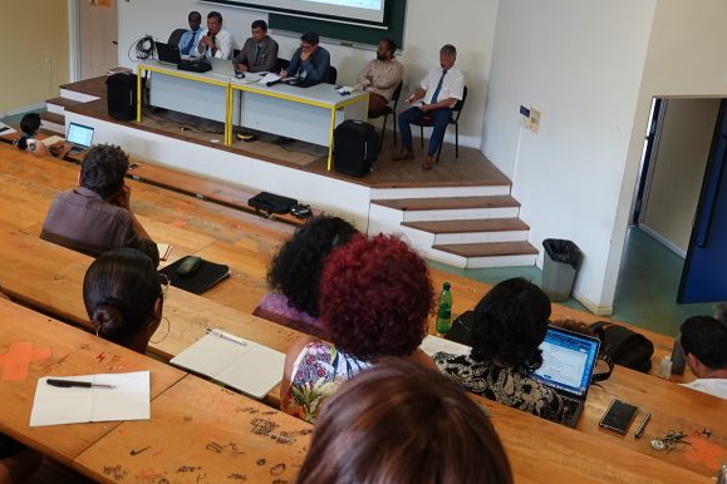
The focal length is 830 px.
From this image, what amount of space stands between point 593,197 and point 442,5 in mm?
3099

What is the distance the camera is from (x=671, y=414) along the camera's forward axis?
3.15 meters

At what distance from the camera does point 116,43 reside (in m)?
10.4

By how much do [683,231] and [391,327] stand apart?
6.21m

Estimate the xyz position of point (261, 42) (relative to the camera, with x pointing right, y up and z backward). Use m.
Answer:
(-1.07, 2.11, -8.53)

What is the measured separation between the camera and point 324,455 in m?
0.96

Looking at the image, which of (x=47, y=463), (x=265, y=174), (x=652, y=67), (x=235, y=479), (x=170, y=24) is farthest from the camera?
(x=170, y=24)

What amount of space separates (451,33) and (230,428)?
7427 mm

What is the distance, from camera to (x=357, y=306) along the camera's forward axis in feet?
6.26

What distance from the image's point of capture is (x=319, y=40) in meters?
8.94

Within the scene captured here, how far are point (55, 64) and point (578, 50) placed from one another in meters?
7.15

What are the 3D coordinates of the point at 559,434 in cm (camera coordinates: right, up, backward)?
(48, -47, -215)

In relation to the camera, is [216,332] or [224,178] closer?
[216,332]

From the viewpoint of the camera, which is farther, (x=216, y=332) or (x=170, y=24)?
(x=170, y=24)

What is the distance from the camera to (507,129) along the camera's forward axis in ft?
25.9

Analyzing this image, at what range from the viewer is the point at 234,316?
2565 millimetres

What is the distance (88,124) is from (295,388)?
7.42 meters

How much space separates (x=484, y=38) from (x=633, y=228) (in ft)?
7.73

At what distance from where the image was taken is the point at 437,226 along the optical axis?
734 cm

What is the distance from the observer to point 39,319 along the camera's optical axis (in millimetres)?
1955

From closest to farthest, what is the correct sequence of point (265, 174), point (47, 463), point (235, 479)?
point (235, 479)
point (47, 463)
point (265, 174)

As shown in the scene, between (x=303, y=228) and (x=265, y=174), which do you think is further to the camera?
(x=265, y=174)

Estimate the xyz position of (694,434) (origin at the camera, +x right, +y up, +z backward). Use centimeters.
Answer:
(112, -65, -301)
